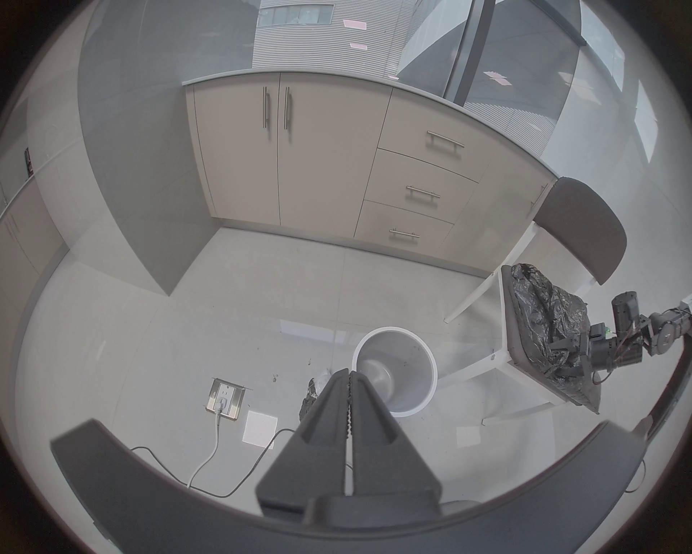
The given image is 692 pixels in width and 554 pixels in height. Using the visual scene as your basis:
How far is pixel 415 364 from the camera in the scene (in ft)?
1.662

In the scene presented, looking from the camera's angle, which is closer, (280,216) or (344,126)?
(344,126)

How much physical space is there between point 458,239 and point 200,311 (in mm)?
1249

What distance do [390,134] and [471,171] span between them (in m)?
0.357

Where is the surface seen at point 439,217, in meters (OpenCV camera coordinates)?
(0.427, -0.274, 0.781)

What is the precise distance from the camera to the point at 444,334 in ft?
2.607

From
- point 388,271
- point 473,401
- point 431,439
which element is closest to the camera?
point 431,439

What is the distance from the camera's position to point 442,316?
33.85 inches

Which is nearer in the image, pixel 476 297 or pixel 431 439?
pixel 431 439

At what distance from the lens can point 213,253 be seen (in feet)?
2.778

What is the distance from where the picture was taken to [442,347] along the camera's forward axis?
0.752 m

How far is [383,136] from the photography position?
21.84 inches

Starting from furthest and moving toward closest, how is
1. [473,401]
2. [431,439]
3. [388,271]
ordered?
[388,271], [473,401], [431,439]

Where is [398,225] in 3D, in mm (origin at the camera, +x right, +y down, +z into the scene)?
(244, -245, 840)

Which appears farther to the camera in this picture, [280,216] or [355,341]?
[280,216]

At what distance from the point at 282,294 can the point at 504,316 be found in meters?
0.791

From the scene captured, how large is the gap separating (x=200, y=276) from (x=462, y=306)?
1208mm

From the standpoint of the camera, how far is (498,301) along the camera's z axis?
3.356 ft

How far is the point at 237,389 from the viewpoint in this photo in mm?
512

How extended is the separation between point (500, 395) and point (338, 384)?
1.042 meters

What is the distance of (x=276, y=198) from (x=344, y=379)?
86.4 cm

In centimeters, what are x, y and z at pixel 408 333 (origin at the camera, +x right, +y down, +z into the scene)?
(17.4, 15.4, 49.1)

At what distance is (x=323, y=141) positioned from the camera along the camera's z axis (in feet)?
1.916
